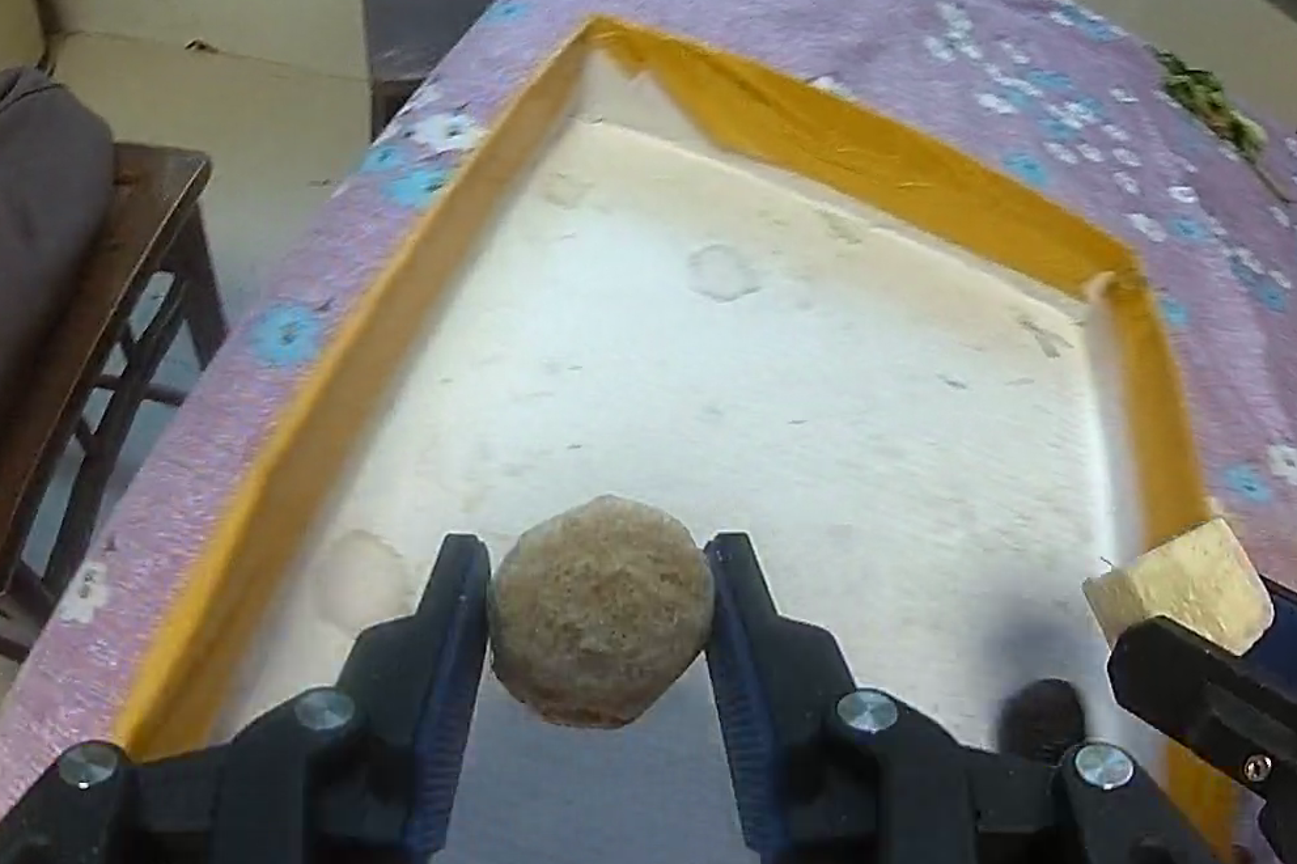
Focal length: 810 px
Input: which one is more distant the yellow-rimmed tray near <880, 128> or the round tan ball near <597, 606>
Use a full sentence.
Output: In this photo, of the yellow-rimmed tray near <880, 128> and the round tan ball near <597, 606>, the more distant one is the yellow-rimmed tray.
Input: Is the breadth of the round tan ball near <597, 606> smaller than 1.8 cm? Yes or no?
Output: no
